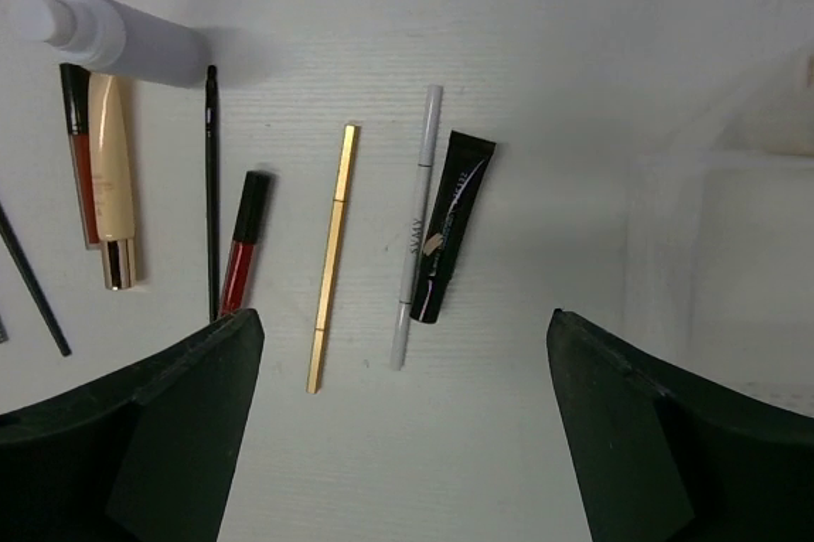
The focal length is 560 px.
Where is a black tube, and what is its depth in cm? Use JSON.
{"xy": [470, 153], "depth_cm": 27.4}
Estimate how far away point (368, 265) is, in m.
0.303
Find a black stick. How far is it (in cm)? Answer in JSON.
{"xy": [30, 282], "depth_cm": 33.8}
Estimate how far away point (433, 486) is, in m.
0.324
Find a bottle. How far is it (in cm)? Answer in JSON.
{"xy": [99, 34], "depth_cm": 21.4}
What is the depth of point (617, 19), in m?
0.259
